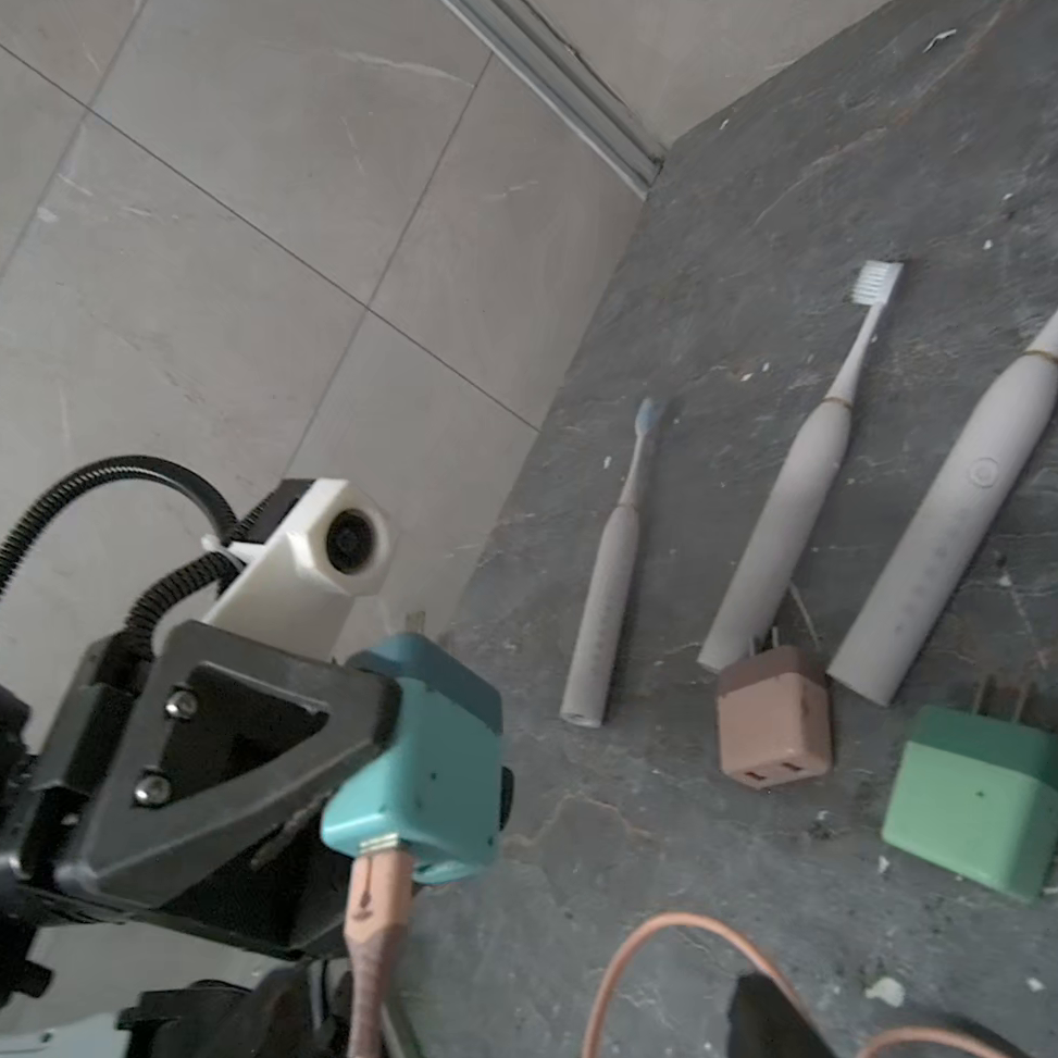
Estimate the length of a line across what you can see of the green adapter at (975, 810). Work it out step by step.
Real span ≈ 4.5 cm
Endpoints: (955, 872), (1007, 720)
Span in pixels = √((1007 - 955)² + (872 - 720)²) = 161 px
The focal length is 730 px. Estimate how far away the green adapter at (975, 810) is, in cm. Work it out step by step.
Depth = focal length × real span / span in pixels = 730 × 4.5 / 161 = 20.4 cm
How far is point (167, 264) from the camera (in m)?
0.606
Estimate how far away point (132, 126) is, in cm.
58.1
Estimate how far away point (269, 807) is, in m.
0.161
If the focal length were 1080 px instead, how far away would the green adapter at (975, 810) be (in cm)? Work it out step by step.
Depth = focal length × real span / span in pixels = 1080 × 4.5 / 161 = 30.2 cm
